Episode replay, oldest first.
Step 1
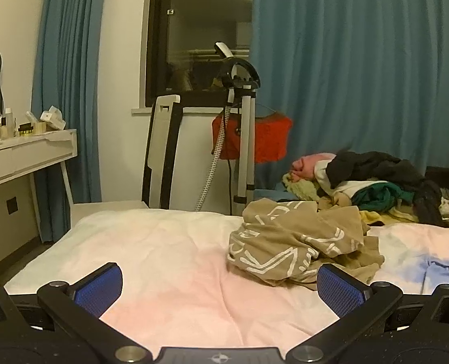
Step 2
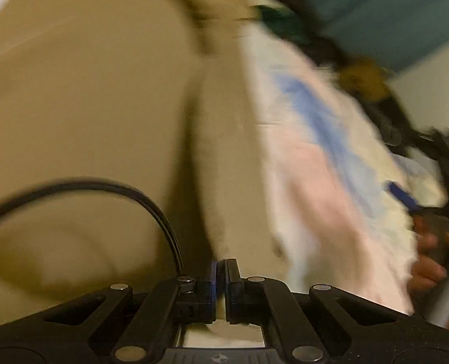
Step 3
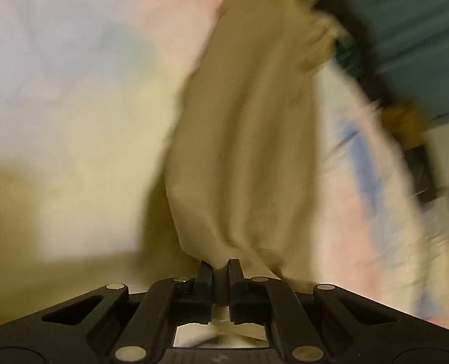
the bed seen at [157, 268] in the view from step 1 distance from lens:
48 cm.
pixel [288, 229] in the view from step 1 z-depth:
46 cm.
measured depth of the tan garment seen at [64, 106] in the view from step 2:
21 cm.
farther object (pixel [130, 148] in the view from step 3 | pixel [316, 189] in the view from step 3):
Pixel [316, 189] in the view from step 3.
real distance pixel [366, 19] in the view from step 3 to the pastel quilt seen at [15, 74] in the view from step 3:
174 cm.
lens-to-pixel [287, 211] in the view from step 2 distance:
37 cm.
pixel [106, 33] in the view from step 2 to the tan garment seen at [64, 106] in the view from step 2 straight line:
11 cm.
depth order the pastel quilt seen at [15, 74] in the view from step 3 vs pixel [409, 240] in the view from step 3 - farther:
Pixel [409, 240] in the view from step 3.
